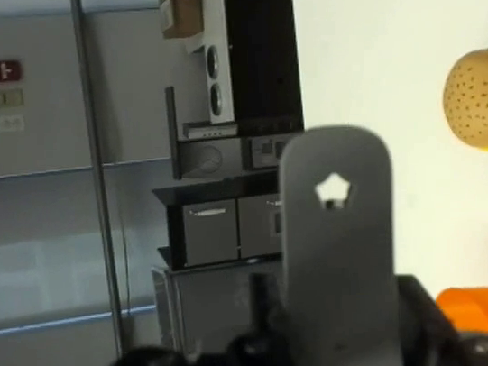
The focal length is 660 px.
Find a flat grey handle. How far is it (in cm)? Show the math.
Location: (339, 266)
Edges: (283, 307), (398, 289)
Size in pixels = sqrt((398 - 283)**2 + (307 - 289)**2) = 116 px
Physical size ~ 2.5 cm
Depth = focal length * physical size / size in pixels = 660 * 2.5 / 116 = 14.2 cm
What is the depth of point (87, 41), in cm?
308.6
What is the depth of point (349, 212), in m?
0.14
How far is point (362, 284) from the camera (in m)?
0.14
